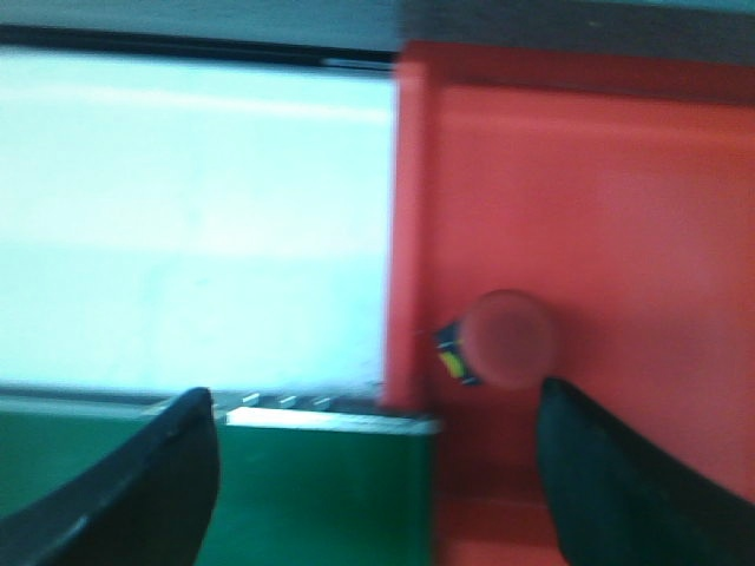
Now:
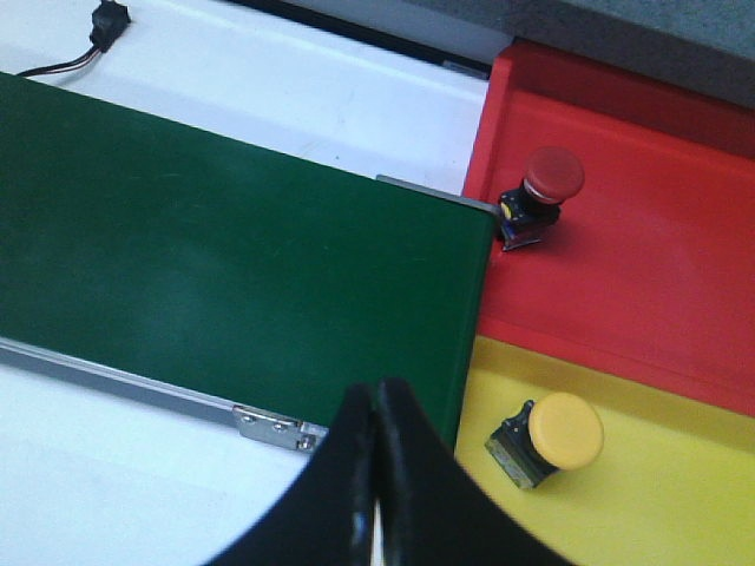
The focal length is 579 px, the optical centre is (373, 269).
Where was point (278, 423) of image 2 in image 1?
out of view
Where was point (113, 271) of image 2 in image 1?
out of view
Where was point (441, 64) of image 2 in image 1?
[319, 64]
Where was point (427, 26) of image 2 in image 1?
[278, 25]
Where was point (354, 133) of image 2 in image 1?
[212, 234]
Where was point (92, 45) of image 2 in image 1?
out of view
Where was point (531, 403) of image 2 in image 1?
out of view
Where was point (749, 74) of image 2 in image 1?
out of view
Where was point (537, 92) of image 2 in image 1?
[475, 84]
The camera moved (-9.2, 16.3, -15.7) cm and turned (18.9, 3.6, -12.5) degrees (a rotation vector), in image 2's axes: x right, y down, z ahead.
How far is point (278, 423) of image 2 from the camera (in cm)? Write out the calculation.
In image 1: out of view, so can't triangulate
Depth: about 28.8 cm
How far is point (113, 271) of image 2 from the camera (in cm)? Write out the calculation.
In image 1: out of view, so can't triangulate
Depth: about 30.3 cm
